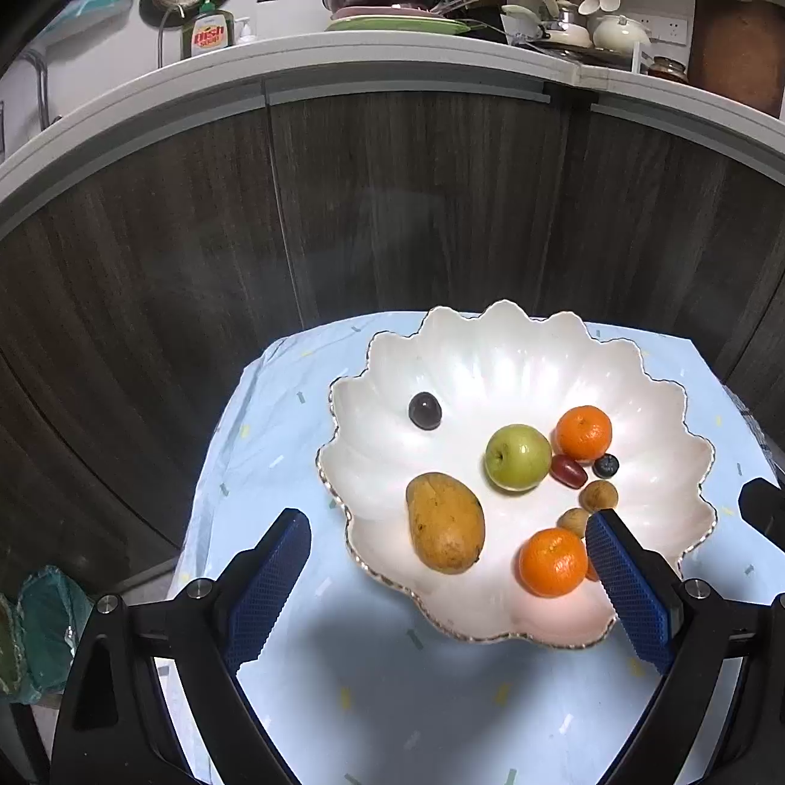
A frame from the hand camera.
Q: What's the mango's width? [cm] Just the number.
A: 4.7
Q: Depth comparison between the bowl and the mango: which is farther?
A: bowl
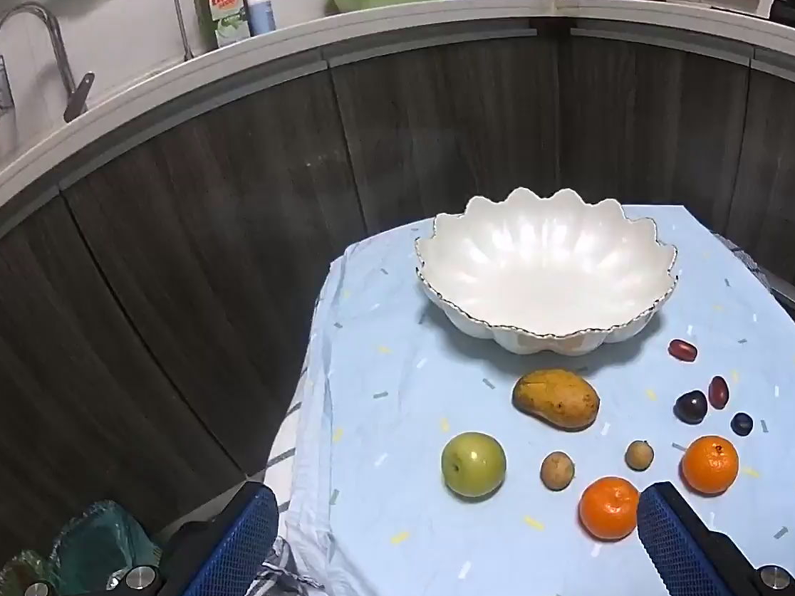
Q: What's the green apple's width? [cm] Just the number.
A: 4.7
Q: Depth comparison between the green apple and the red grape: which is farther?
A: red grape
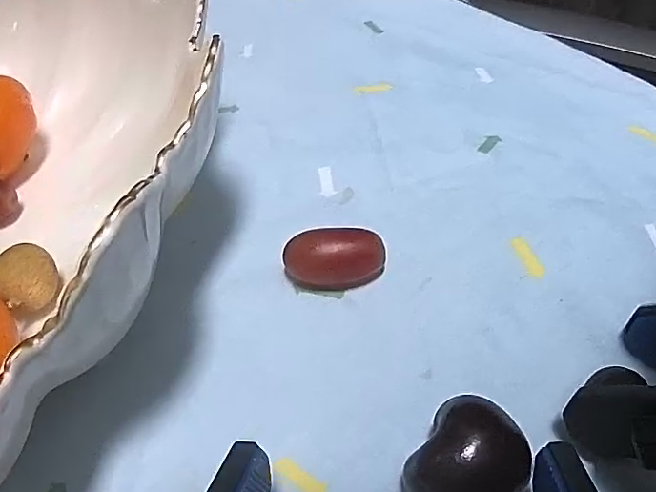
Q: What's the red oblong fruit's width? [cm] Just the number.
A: 1.9
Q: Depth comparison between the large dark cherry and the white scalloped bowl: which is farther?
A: large dark cherry
